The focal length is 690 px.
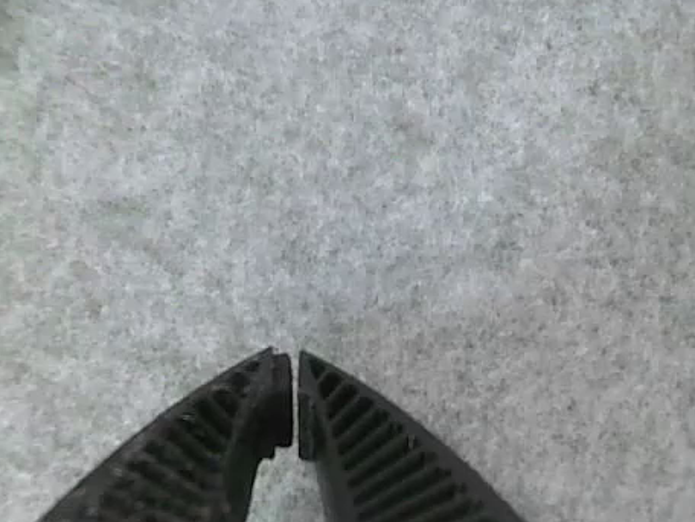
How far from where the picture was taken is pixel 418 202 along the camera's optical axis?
0.139 meters

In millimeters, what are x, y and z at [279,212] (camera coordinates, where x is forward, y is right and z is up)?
(137, -13, 10)

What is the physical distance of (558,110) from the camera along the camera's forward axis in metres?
0.143

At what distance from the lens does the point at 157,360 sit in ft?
0.437

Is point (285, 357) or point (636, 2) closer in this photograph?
point (285, 357)

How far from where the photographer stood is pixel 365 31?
0.465ft

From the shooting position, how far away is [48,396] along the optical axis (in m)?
0.132

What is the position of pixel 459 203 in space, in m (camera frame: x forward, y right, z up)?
(0.140, 0.022, 0.011)

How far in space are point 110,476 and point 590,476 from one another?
0.092m

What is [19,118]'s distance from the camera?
0.136 metres

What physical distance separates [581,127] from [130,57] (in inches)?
3.62

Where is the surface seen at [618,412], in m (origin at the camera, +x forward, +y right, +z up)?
(0.138, 0.053, -0.030)

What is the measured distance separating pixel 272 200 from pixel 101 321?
4.1 centimetres

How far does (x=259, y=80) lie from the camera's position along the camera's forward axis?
139mm

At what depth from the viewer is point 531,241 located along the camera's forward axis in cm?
14.0

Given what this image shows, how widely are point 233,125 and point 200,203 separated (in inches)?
0.67

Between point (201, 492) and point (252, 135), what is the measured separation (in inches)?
2.85

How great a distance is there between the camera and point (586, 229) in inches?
5.55

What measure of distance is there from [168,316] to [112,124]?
40 mm
